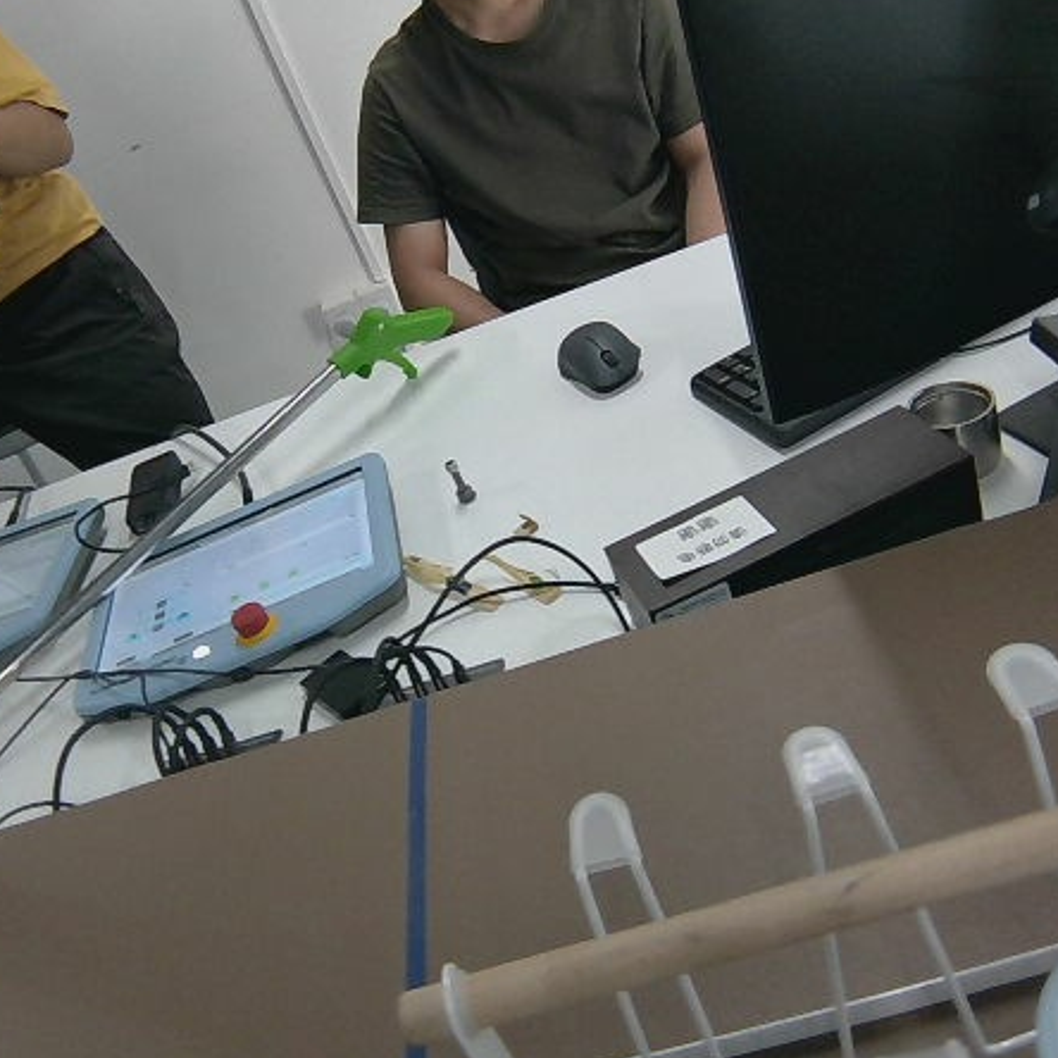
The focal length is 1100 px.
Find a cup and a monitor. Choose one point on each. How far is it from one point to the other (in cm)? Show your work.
Cup: at (961, 411), depth ≈ 77.7 cm
Monitor: at (918, 89), depth ≈ 57.0 cm
Gap in the image plane ≈ 19.1 cm
Depth gap = 77.7 − 57.0 = 20.7 cm
Distance = √(gap in the image plane² + depth gap²) = √(19.1² + 20.7²) = 28.2 cm
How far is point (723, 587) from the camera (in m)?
0.685
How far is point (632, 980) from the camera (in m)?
0.273
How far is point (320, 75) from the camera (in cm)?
227.6
